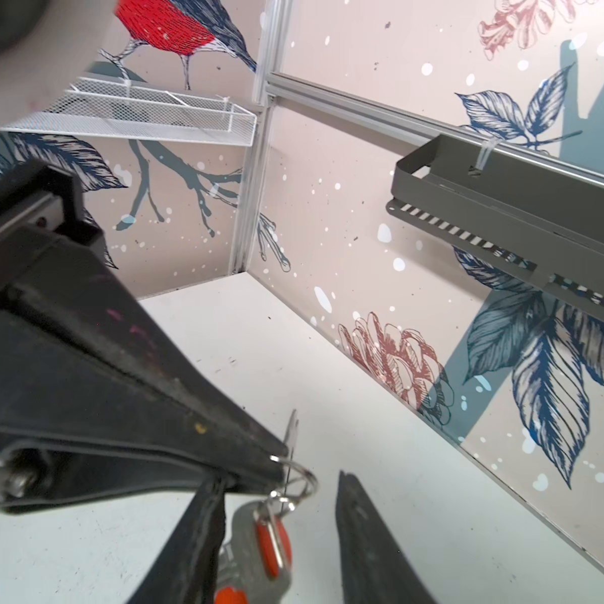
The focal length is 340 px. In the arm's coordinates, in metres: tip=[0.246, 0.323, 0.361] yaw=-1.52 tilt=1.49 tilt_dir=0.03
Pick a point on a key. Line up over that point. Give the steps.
Key: at (253, 580)
Spot straight below the gripper: (277, 490)
Error right in the picture: about 0.000 m
Error up in the picture: about -0.009 m
Picture right, in the arm's axes = (cos(yaw), sin(yaw)) = (cos(-1.52), sin(-1.52)) = (0.051, -0.999)
Picture up, in the arm's axes = (-sin(yaw), cos(yaw)) = (0.999, 0.051)
Move = error right * picture right + error up * picture up = 0.000 * (0.051, -0.999) + (-0.009) * (0.999, 0.051) = (-0.009, 0.000) m
Target = tip + move = (0.246, 0.323) + (-0.009, 0.000) = (0.237, 0.323) m
Distance to move = sqrt((-0.009)^2 + 0.000^2) = 0.009 m
Lined up before moving (within 0.02 m)? 0.009 < 0.02, so yes
